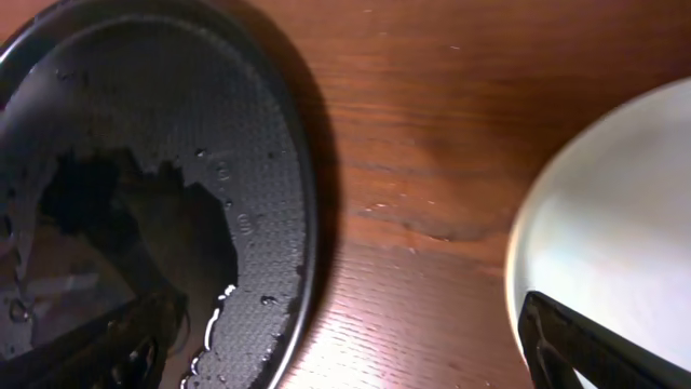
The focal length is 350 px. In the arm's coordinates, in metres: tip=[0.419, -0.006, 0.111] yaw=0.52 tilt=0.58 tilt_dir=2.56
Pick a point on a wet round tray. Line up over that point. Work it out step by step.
Wet round tray: at (147, 106)
Spot straight below the gripper: (399, 266)
Error right in the image ≈ -0.192 m
Error up in the image ≈ 0.113 m
Image right, in the arm's axes = (cos(yaw), sin(yaw)) = (cos(0.52), sin(0.52)) = (0.868, 0.497)
Image up, in the arm's axes = (-sin(yaw), cos(yaw)) = (-0.497, 0.868)
Move = error right * image right + error up * image up = -0.192 * (0.868, 0.497) + 0.113 * (-0.497, 0.868) = (-0.223, 0.003) m
Goal = tip + move = (0.419, -0.006) + (-0.223, 0.003) = (0.196, -0.003) m
Distance to move = sqrt((-0.223)^2 + 0.003^2) = 0.223 m
Lined up before the move (within 0.02 m)? 0.223 >= 0.02, so no
